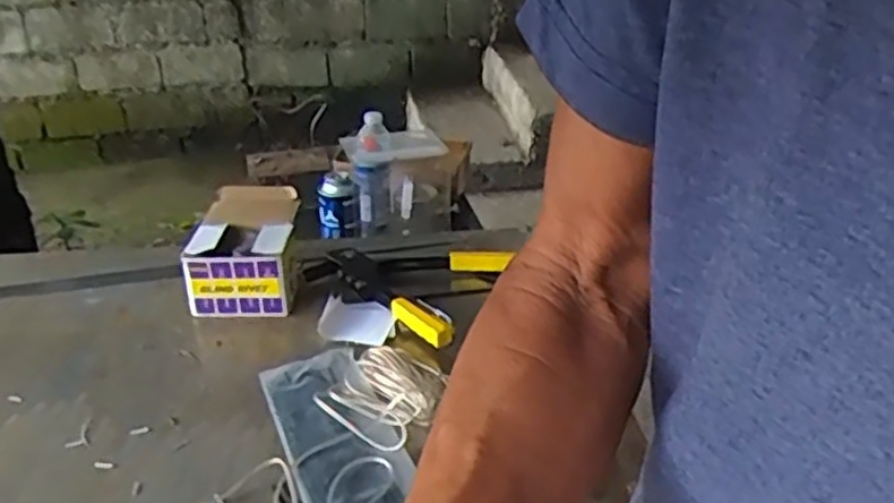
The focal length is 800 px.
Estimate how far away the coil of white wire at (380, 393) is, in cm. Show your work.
Edge pixels: (348, 366), (429, 426)
Physical size: about 9.6 cm
Apparent size = sqrt((429 - 348)^2 + (426 - 366)^2) = 101 px
Distance = focal length * physical size / apparent size = 800 * 9.6 / 101 = 76.0 cm
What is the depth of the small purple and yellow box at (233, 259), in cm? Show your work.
Edge pixels: (239, 185), (239, 317)
Physical size: about 16.0 cm
Apparent size = 317 - 185 = 132 px
Distance = focal length * physical size / apparent size = 800 * 16.0 / 132 = 97.0 cm
